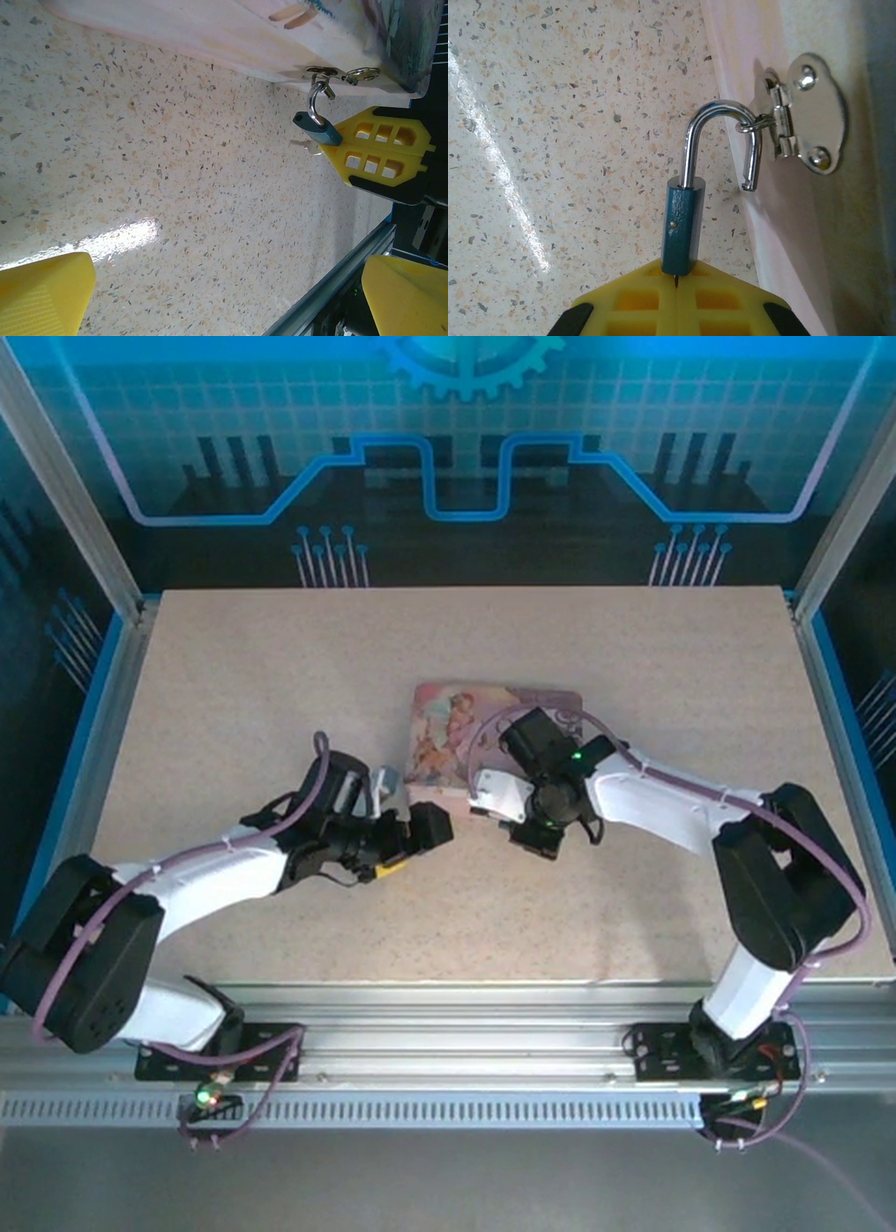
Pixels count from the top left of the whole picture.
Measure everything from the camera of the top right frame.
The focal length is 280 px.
Question: Which is the more distant of the spot at column 544, row 88 and the metal hasp near column 805, row 119?
Answer: the spot at column 544, row 88

Question: So how far is the spot at column 613, row 94 from the metal hasp near column 805, row 119? I need it in cm.
Answer: 8.7 centimeters

Question: Could you tell me how far apart the spot at column 746, row 228 and the spot at column 544, row 88 really are? I need it in cm.
Answer: 11.4 centimeters

Question: Work out how far the spot at column 624, row 101 is from the camera's viewpoint. I need it in cm.
Answer: 12.1 centimeters

Question: How far do you reckon the spot at column 739, row 255 is from the spot at column 611, row 237? I need it in cm.
Answer: 6.5 centimeters

Question: In terms of distance to the camera, which is greater: the spot at column 611, row 237 or the spot at column 750, row 157?
Answer: the spot at column 611, row 237

Question: How much distance separates the camera from the spot at column 746, row 228? I need it in cm.
Answer: 13.7 centimeters

